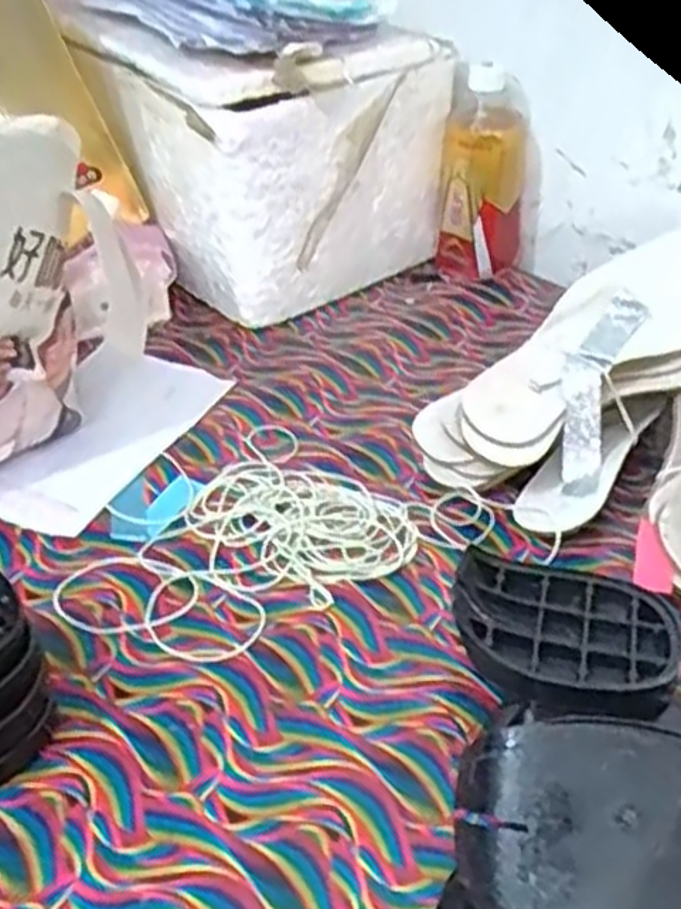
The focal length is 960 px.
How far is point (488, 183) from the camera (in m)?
0.825
